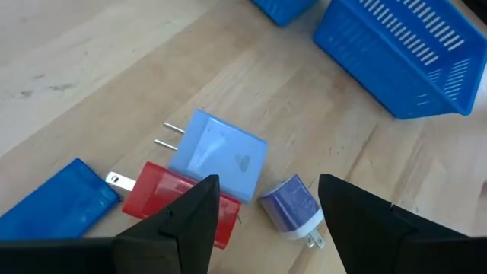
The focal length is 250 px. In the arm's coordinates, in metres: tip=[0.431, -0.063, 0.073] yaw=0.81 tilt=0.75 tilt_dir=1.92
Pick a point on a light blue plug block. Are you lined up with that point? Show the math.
Light blue plug block: pixel (217, 148)
Spot straight below the gripper: (233, 192)
Offset right in the picture ≈ -0.011 m
Offset up in the picture ≈ 0.027 m
Picture right, in the arm's axes = (cos(yaw), sin(yaw)) = (cos(0.81), sin(0.81)) = (0.689, 0.724)
Picture up, in the arm's axes = (-sin(yaw), cos(yaw)) = (-0.724, 0.689)
Move = offset right * picture right + offset up * picture up = -0.011 * (0.689, 0.724) + 0.027 * (-0.724, 0.689) = (-0.027, 0.011) m
New position = tip + move = (0.431, -0.063) + (-0.027, 0.011) = (0.404, -0.052) m
Length of the move = sqrt((-0.027)^2 + 0.011^2) = 0.029 m
Lined up (within 0.02 m)? 0.029 >= 0.02, so no
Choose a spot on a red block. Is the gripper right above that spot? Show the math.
Red block: pixel (160, 189)
Spot straight below the gripper: (233, 192)
Offset right in the picture ≈ -0.042 m
Offset up in the picture ≈ 0.001 m
Picture right, in the arm's axes = (cos(yaw), sin(yaw)) = (cos(0.81), sin(0.81)) = (0.689, 0.724)
Picture up, in the arm's axes = (-sin(yaw), cos(yaw)) = (-0.724, 0.689)
Move = offset right * picture right + offset up * picture up = -0.042 * (0.689, 0.724) + 0.001 * (-0.724, 0.689) = (-0.030, -0.030) m
New position = tip + move = (0.431, -0.063) + (-0.030, -0.030) = (0.401, -0.093) m
Length of the move = sqrt((-0.030)^2 + (-0.030)^2) = 0.042 m
Lined up (within 0.02 m)? 0.042 >= 0.02, so no
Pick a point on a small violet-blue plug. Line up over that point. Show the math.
Small violet-blue plug: pixel (293, 209)
Spot straight below the gripper: (233, 192)
Offset right in the picture ≈ 0.040 m
Offset up in the picture ≈ -0.010 m
Picture right, in the arm's axes = (cos(yaw), sin(yaw)) = (cos(0.81), sin(0.81)) = (0.689, 0.724)
Picture up, in the arm's axes = (-sin(yaw), cos(yaw)) = (-0.724, 0.689)
Move = offset right * picture right + offset up * picture up = 0.040 * (0.689, 0.724) + (-0.010) * (-0.724, 0.689) = (0.035, 0.022) m
New position = tip + move = (0.431, -0.063) + (0.035, 0.022) = (0.466, -0.041) m
Length of the move = sqrt(0.035^2 + 0.022^2) = 0.041 m
Lined up already (within 0.02 m)? 0.041 >= 0.02, so no
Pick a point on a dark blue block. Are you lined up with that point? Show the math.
Dark blue block: pixel (56, 205)
Spot straight below the gripper: (233, 192)
Offset right in the picture ≈ -0.094 m
Offset up in the picture ≈ -0.008 m
Picture right, in the arm's axes = (cos(yaw), sin(yaw)) = (cos(0.81), sin(0.81)) = (0.689, 0.724)
Picture up, in the arm's axes = (-sin(yaw), cos(yaw)) = (-0.724, 0.689)
Move = offset right * picture right + offset up * picture up = -0.094 * (0.689, 0.724) + (-0.008) * (-0.724, 0.689) = (-0.059, -0.074) m
New position = tip + move = (0.431, -0.063) + (-0.059, -0.074) = (0.372, -0.137) m
Length of the move = sqrt((-0.059)^2 + (-0.074)^2) = 0.095 m
Lined up (within 0.02 m)? 0.095 >= 0.02, so no
